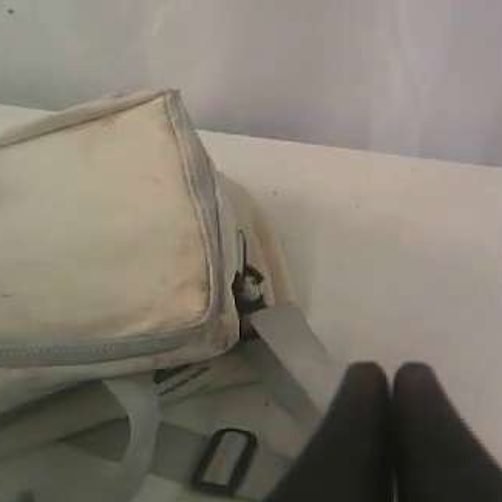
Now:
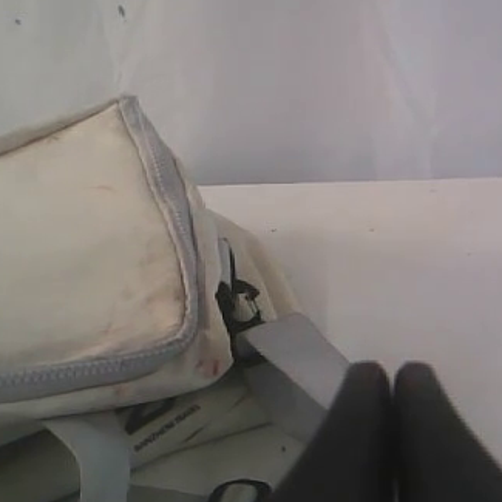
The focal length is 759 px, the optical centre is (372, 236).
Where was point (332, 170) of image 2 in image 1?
[331, 129]
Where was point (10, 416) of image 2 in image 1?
[80, 373]
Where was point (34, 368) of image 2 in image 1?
[98, 338]
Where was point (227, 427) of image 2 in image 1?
[228, 382]
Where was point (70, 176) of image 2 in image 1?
[122, 162]
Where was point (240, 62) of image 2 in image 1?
[262, 25]
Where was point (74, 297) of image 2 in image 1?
[125, 276]
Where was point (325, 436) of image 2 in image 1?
on the gripper
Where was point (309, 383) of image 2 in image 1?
[296, 368]
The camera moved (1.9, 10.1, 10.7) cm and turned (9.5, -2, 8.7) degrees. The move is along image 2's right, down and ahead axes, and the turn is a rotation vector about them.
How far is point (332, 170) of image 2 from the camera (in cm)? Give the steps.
In image 1: (331, 129)
Lens distortion: small
Without the rotation = (331, 129) rotated by (-9.5, 2, -8.7) degrees = (352, 260)
Disparity in y = 260 - 170 = 90 px
Pixels from centre = 260 - 236 = 24 px
Depth = (focal length * move down - pixels from centre * move ahead) / disparity = (759 * 10.1 - 24 * 10.7) / 90 = (7665.9 - 256.8) / 90 = 7409.1 / 90 = 82.3 cm
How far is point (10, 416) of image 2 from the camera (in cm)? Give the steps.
In image 1: (80, 373)
Lens distortion: small
Without the rotation = (80, 373) rotated by (-9.5, 2, -8.7) degrees = (131, 548)
Disparity in y = 548 - 416 = 132 px
Pixels from centre = 548 - 236 = 312 px
Depth = (focal length * move down - pixels from centre * move ahead) / disparity = (759 * 10.1 - 312 * 10.7) / 132 = (7665.9 - 3338.4) / 132 = 4327.5 / 132 = 32.8 cm
